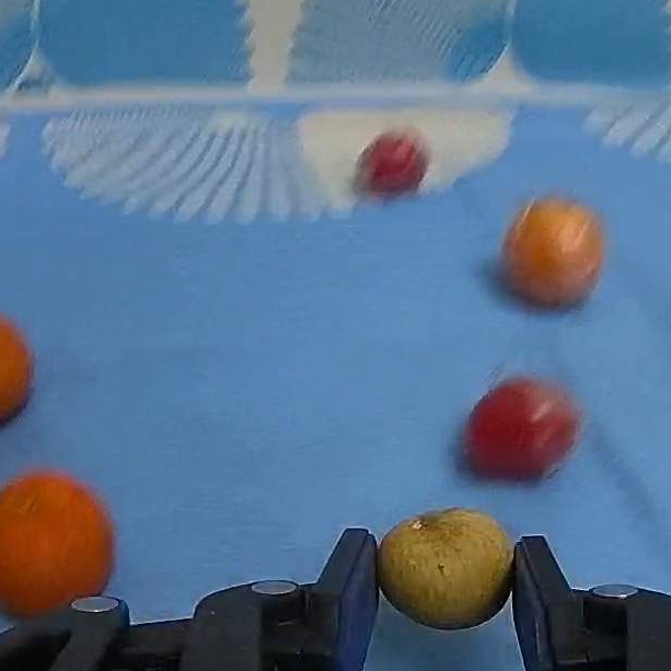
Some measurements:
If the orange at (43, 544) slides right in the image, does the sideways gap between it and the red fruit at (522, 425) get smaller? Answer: yes
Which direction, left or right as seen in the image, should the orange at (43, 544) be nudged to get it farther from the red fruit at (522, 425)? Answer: left
